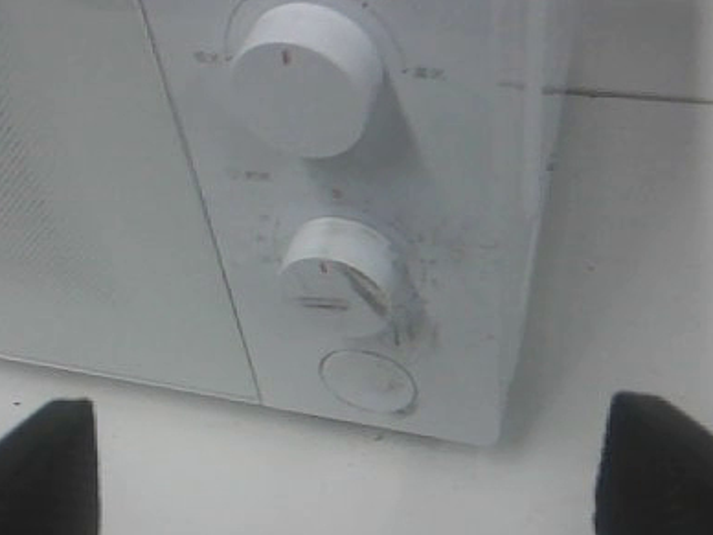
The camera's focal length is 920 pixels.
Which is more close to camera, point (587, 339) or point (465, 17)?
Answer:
Point (465, 17)
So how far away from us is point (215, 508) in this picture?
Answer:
Approx. 355 mm
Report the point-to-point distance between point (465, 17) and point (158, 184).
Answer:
Approx. 119 mm
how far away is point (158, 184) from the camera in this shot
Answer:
Approx. 288 mm
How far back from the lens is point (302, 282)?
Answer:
Approx. 276 mm
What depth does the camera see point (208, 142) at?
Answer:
Approx. 267 mm
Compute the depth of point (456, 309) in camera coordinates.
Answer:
Approx. 291 mm
